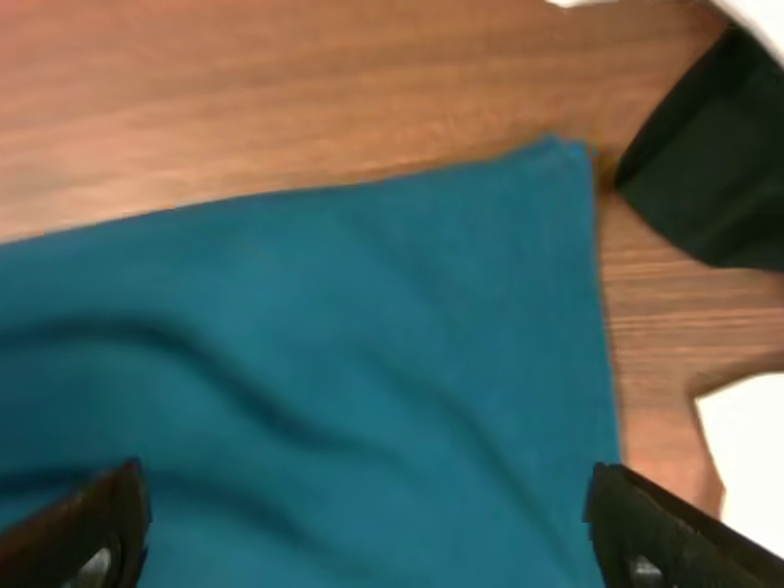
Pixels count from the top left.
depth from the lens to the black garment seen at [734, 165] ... 212 mm
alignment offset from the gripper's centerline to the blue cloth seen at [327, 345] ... 26 mm to the left, 60 mm down
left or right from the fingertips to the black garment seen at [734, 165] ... right
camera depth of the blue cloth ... 260 mm
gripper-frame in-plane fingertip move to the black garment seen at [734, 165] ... 143 mm to the right, 30 mm up
